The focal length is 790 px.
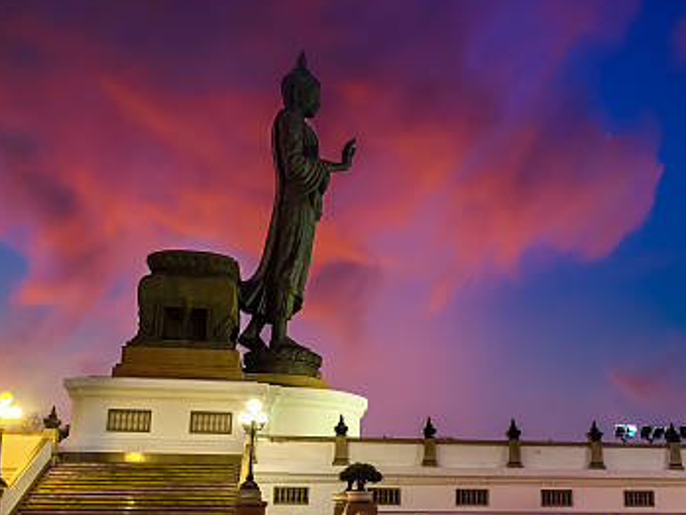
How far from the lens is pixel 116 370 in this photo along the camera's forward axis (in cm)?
3449

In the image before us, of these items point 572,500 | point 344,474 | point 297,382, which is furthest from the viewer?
point 297,382

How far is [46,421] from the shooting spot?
37.8 m

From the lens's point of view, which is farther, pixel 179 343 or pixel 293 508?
pixel 179 343

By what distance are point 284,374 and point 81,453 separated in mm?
9904

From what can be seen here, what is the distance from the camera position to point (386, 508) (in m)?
30.0

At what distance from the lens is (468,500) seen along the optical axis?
3039cm

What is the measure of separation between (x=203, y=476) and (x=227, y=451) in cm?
351

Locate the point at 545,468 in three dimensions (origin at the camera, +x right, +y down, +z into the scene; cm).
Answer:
(832, 873, 3120)

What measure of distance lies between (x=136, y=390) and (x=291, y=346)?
8345 mm

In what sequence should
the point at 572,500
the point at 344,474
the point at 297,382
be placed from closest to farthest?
1. the point at 344,474
2. the point at 572,500
3. the point at 297,382

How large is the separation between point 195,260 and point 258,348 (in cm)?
566

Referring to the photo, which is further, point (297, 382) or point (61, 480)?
point (297, 382)

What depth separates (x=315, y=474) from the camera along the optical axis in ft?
97.5

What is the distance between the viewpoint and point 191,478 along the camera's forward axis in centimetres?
2808

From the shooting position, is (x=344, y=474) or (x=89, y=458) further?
(x=89, y=458)

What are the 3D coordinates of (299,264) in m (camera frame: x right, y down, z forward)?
(-2.17, 0.41, 41.14)

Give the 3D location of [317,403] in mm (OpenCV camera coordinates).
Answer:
(-1156, 6808, 36336)

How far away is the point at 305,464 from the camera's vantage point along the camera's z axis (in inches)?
1186

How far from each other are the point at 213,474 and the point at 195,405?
201 inches

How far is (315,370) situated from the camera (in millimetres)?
39089

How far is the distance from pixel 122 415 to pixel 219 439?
4.05 metres

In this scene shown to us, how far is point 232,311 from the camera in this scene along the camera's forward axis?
3646cm
